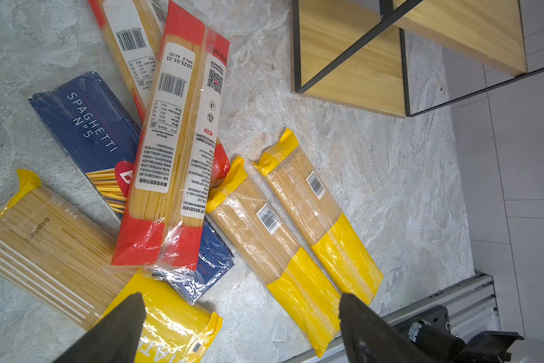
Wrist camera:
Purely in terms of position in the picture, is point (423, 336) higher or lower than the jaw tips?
Lower.
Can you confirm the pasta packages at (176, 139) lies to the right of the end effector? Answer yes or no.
no
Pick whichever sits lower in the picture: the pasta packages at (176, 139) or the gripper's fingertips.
The gripper's fingertips.
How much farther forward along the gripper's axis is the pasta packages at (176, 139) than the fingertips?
17.3 centimeters forward.
